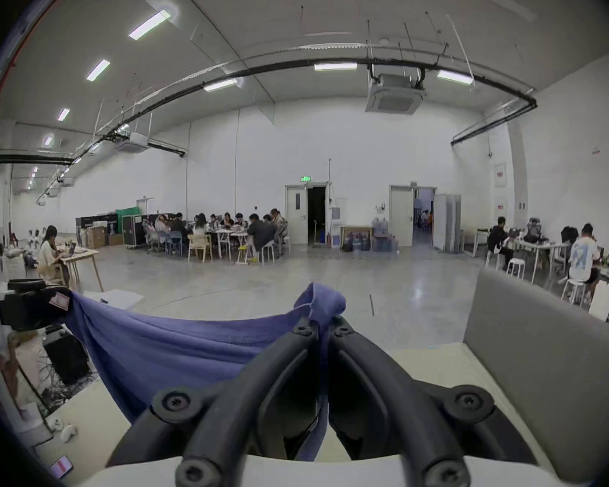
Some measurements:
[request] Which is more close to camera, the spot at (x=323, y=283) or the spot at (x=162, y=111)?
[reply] spot at (x=323, y=283)
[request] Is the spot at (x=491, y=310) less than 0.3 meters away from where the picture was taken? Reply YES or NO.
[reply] NO
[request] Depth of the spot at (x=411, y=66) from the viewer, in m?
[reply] 2.12
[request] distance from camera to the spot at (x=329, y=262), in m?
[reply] 5.13
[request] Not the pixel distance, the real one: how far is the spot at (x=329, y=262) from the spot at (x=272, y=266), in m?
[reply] 1.42
